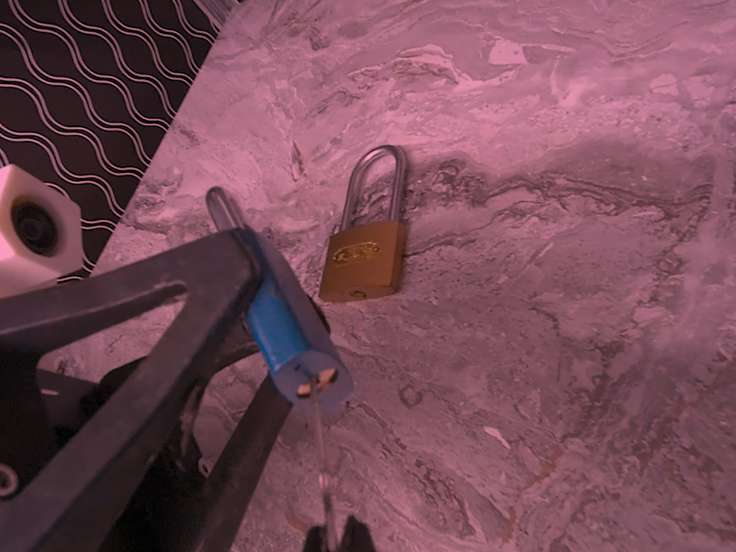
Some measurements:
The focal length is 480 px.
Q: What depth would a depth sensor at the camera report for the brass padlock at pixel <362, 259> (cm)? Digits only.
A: 30.4
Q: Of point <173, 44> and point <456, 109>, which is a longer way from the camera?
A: point <173, 44>
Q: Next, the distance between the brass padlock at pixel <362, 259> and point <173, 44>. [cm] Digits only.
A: 57.8
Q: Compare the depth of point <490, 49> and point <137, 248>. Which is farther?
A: point <137, 248>
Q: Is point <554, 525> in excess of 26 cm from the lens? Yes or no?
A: no
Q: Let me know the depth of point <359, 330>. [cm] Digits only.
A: 30.0
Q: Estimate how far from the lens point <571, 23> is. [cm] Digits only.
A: 32.1
